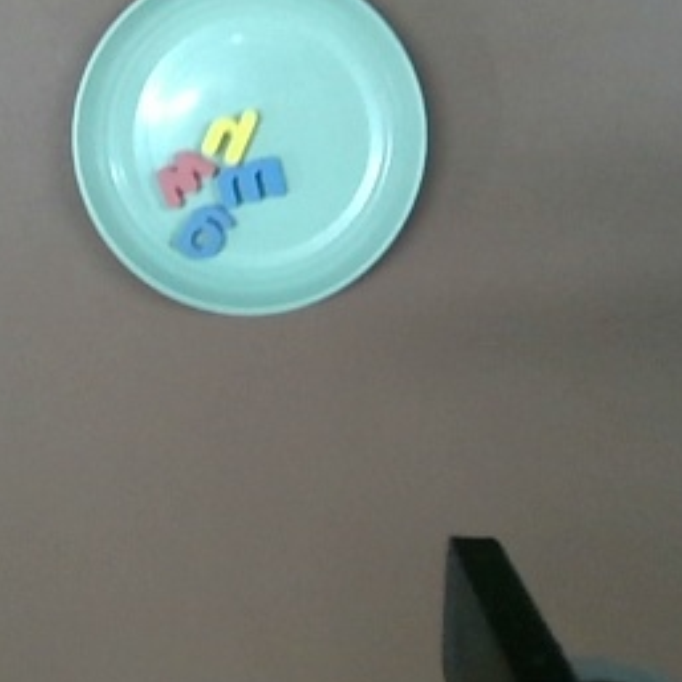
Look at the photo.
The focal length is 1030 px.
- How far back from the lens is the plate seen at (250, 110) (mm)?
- about 600 mm
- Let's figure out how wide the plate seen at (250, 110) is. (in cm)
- about 20.2 cm
